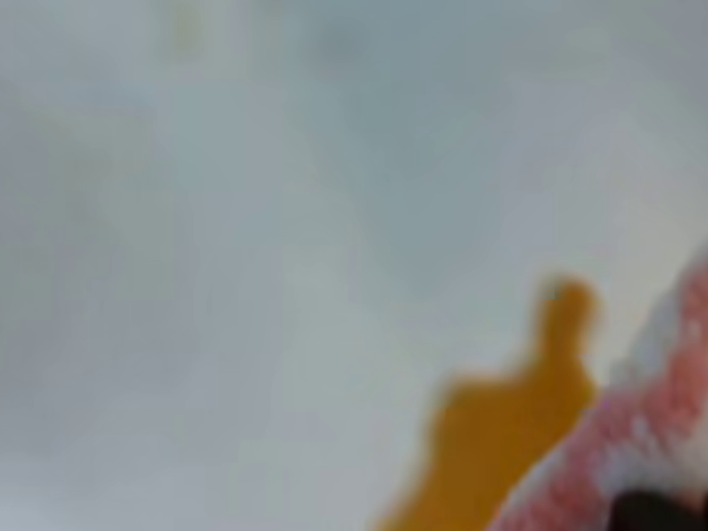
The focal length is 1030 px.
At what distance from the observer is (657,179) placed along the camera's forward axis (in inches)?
10.91

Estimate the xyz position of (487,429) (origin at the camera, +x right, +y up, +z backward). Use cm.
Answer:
(3.5, -4.4, -27.8)

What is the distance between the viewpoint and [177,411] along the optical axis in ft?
0.998

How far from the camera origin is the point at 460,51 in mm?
295

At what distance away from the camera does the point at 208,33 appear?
1.042ft

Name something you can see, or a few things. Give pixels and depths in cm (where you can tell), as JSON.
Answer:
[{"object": "puddle", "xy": [487, 460], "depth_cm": 27.7}, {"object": "rag", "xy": [589, 511]}]

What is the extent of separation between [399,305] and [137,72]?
0.112 m

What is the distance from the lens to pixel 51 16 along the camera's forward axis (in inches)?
13.02

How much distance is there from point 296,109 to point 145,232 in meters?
0.060

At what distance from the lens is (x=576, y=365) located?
10.82 inches

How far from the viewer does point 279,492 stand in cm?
29.2

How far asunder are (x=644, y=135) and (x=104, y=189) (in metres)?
0.159

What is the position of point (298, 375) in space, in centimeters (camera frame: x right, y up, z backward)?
(-1.6, -3.2, -29.6)

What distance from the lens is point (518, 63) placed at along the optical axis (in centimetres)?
29.1
